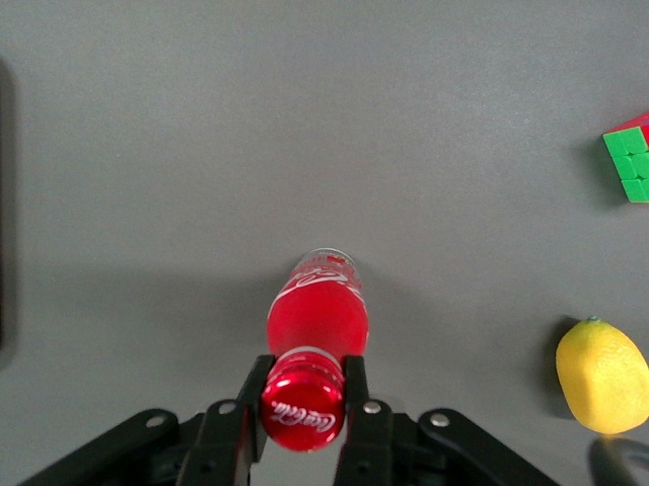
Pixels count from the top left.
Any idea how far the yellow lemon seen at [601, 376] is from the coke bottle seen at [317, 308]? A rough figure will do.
22 centimeters.
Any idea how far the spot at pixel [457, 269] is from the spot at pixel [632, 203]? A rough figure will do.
14 centimeters.
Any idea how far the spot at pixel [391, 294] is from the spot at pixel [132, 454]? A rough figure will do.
24 centimeters.
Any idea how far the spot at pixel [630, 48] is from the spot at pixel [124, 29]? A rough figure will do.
37 centimeters.
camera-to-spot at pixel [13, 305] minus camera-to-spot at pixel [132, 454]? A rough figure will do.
22 centimeters.
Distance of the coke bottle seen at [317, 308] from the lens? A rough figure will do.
19 centimeters.
